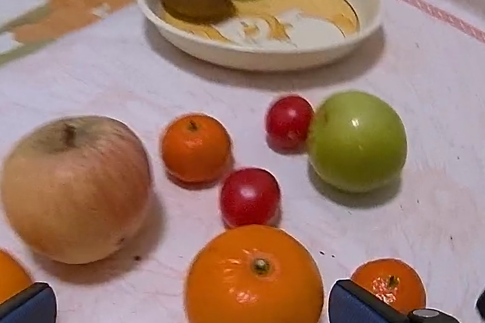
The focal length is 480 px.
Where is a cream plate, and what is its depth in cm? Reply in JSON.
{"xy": [318, 9], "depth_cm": 38.0}
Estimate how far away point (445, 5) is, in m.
0.40
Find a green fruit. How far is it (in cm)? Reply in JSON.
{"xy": [357, 137], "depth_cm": 22.8}
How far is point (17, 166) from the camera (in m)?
0.20
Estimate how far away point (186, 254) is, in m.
0.24
